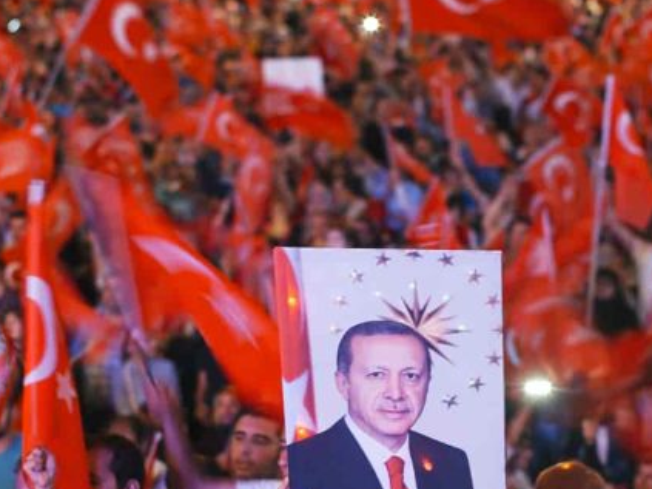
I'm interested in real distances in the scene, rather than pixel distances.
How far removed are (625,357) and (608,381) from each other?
34cm

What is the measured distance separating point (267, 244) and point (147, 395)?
322 cm

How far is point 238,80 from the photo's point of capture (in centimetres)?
1963

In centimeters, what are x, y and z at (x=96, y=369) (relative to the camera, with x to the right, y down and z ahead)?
(-83, 45, 728)

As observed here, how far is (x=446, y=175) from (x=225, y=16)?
16.7 m

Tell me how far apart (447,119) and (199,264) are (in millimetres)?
7986

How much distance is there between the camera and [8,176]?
33.6 feet

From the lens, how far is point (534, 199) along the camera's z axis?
10.5m

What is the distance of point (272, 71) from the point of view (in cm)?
1590

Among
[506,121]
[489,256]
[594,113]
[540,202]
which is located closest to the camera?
[489,256]

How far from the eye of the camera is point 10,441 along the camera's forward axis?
20.4 feet

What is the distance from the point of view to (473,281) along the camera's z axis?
3.63 metres

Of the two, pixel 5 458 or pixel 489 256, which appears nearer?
pixel 489 256

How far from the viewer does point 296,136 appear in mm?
14938

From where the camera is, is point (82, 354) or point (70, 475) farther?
point (82, 354)

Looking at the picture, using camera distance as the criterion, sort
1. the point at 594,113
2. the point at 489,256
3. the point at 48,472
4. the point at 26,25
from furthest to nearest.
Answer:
the point at 26,25, the point at 594,113, the point at 48,472, the point at 489,256

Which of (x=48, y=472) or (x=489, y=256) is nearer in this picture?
(x=489, y=256)

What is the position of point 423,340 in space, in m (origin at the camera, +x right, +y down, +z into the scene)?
(0.18, 0.18, 3.68)

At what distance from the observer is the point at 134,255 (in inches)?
249

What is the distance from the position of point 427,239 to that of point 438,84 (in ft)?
26.4

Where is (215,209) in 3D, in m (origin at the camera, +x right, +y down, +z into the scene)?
(-0.66, -0.21, 12.04)

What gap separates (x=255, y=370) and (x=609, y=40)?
15.3m

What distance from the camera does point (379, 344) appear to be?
3.70 metres
